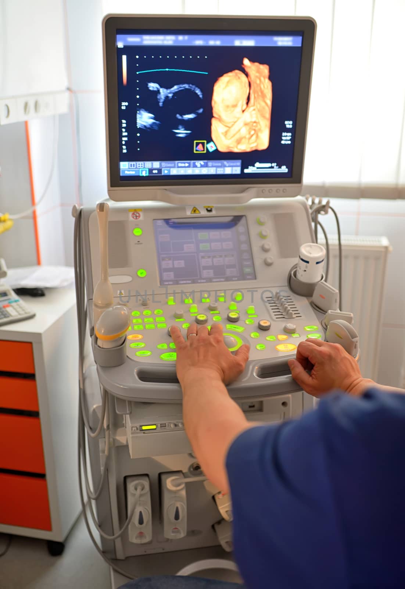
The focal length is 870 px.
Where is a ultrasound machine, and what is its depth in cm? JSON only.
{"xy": [192, 266], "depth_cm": 174.7}
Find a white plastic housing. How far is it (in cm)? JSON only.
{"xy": [140, 509], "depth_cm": 179.5}
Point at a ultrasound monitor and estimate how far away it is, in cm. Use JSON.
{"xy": [205, 107], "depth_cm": 171.4}
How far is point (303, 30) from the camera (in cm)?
169.5
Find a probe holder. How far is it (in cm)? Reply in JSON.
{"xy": [300, 285], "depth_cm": 173.9}
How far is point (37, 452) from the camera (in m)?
2.05
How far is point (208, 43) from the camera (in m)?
1.68
